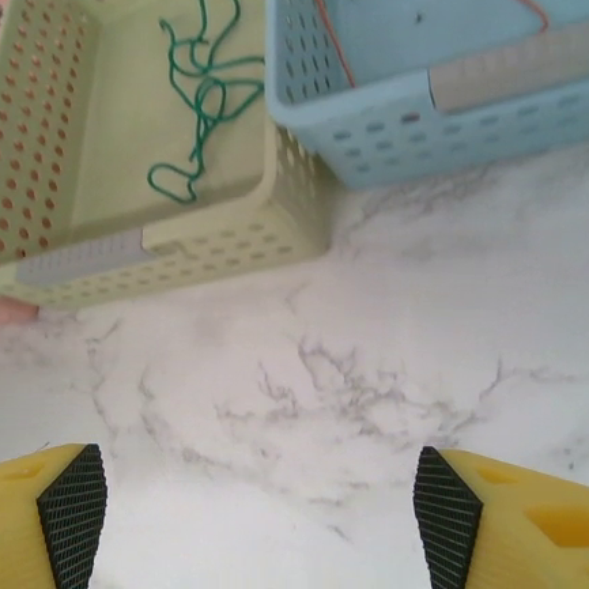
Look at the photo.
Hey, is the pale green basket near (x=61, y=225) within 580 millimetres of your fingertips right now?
yes
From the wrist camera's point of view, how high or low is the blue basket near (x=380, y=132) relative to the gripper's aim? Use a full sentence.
On the wrist cam picture, the blue basket near (x=380, y=132) is away from where the fingers aim, vertically, by 25 millimetres up.
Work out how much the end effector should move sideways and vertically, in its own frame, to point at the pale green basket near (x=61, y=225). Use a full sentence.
The alignment correction needed for the pale green basket near (x=61, y=225) in the gripper's frame is 141 millimetres left and 66 millimetres down.
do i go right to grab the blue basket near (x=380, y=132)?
yes
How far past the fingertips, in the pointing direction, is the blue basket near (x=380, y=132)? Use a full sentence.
The blue basket near (x=380, y=132) lies ahead of the gripper tips, along the gripper axis, by 157 millimetres.
